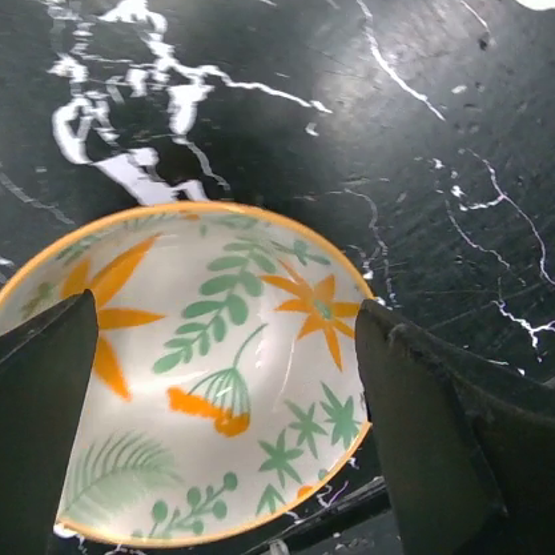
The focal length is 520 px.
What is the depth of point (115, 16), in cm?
16.0
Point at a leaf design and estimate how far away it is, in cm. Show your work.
Pixel: (116, 474)
Endpoints: (96, 442), (127, 507)
Size in the image = √((127 − 96)² + (507 − 442)²) = 72 px
Physical size ≈ 2.4 cm
Depth = focal length × physical size / size in the image = 520 × 2.4 / 72 = 17.3 cm
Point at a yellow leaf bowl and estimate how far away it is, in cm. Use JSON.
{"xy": [222, 409], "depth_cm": 19.4}
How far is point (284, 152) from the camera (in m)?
0.18
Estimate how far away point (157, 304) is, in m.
0.19
